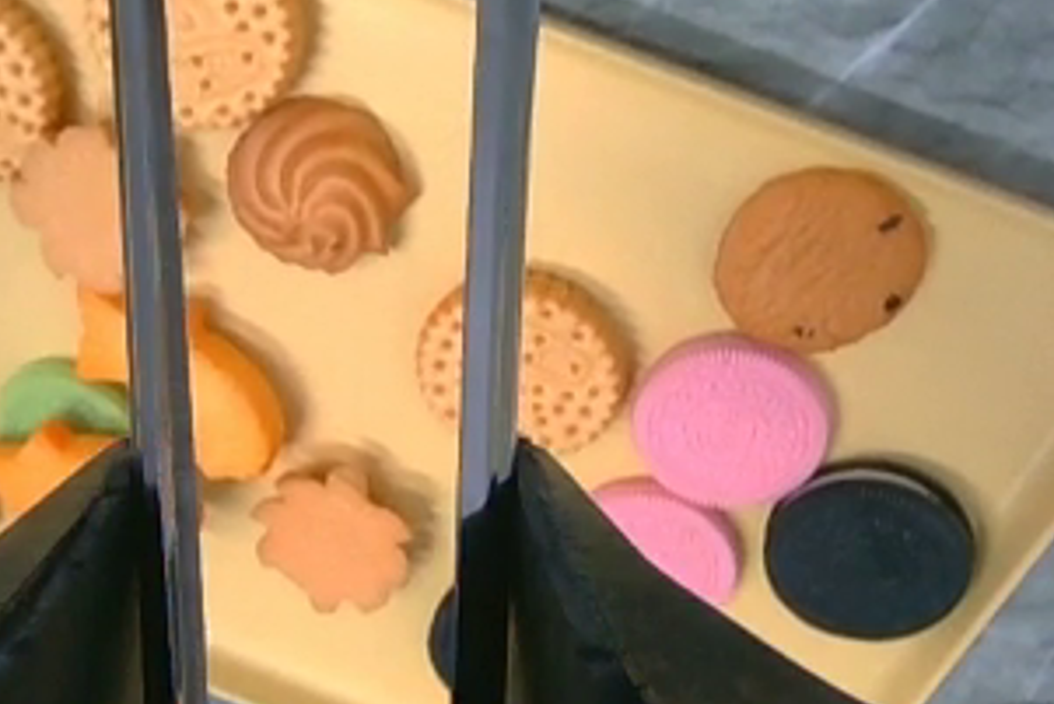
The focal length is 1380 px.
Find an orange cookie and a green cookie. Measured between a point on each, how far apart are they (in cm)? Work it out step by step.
Orange cookie: pixel (821, 257), depth ≈ 28.9 cm
Green cookie: pixel (43, 394), depth ≈ 35.8 cm
Gap in the image plane ≈ 18.3 cm
Depth gap = 35.8 − 28.9 = 6.9 cm
Total distance = √(gap in the image plane² + depth gap²) = √(18.3² + 6.9²) = 19.6 cm
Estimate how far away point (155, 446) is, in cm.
13.7
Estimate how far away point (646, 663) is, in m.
0.086
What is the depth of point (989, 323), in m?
0.293
